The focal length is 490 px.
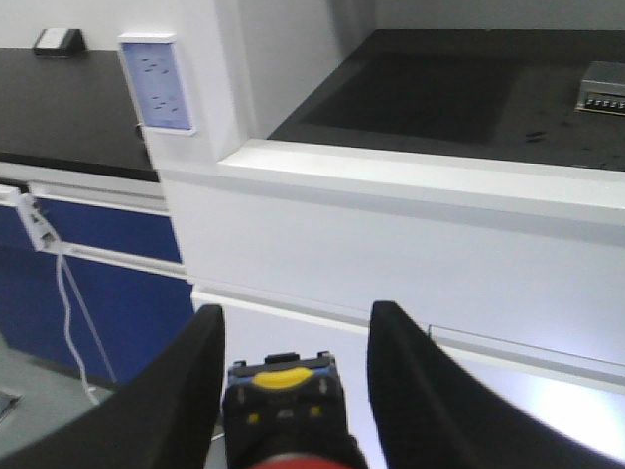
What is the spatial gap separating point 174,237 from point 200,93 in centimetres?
43.9

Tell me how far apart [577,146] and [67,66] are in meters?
1.364

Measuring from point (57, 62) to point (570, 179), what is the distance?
1475mm

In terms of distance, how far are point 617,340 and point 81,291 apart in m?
1.058

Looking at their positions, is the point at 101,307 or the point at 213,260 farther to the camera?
the point at 101,307

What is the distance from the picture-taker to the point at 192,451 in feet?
0.295

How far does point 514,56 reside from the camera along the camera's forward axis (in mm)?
925

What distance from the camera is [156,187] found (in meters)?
0.841

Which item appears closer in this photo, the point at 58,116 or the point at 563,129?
the point at 563,129

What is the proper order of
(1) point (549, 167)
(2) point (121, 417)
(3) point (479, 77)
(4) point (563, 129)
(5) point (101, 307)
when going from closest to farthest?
(2) point (121, 417) < (1) point (549, 167) < (4) point (563, 129) < (3) point (479, 77) < (5) point (101, 307)

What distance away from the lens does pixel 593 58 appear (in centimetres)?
88.9

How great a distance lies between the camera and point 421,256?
57.3 centimetres

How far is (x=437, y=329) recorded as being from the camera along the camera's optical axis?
63.1 centimetres

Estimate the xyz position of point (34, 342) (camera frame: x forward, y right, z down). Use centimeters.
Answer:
(141.2, -79.7, 30.9)

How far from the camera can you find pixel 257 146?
0.605 meters

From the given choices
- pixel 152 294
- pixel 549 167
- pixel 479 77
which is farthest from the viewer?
pixel 152 294

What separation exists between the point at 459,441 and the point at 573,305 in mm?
538

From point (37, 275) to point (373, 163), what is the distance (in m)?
0.987

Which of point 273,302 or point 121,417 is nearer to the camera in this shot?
point 121,417

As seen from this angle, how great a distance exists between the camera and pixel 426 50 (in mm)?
1001

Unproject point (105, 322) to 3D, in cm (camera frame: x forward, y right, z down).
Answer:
(119.6, -50.2, 21.4)

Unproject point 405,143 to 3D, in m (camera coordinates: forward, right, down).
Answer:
(0.634, 0.120, -0.118)

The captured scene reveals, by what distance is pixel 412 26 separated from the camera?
3.817ft
